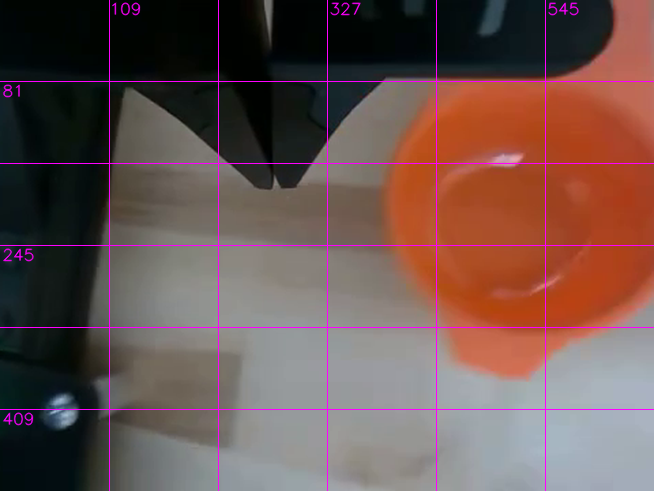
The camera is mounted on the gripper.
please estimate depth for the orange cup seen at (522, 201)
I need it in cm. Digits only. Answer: 13.0
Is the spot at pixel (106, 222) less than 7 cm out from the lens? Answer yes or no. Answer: no
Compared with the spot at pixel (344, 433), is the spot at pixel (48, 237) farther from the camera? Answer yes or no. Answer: yes
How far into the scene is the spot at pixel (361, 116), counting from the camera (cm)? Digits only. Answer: 14.5
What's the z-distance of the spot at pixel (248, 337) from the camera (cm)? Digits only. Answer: 14.6
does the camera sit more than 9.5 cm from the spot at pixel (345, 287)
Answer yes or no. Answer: yes
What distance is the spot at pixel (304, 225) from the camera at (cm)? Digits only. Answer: 14.6
